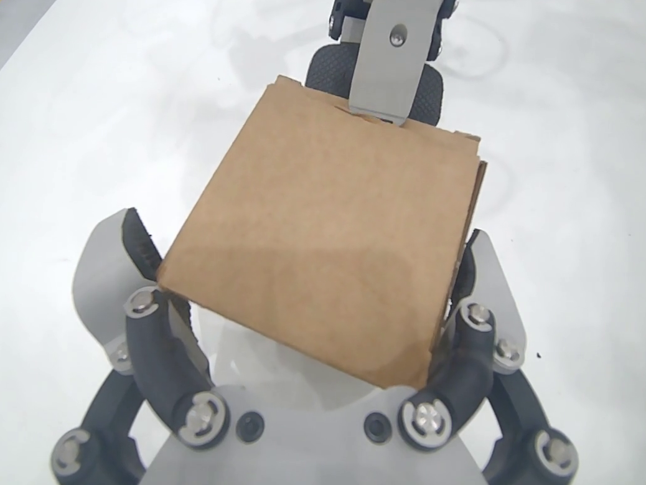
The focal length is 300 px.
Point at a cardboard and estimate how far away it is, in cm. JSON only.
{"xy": [326, 231], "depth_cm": 9.9}
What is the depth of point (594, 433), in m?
0.139
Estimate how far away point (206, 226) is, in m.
0.097
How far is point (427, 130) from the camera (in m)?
0.105
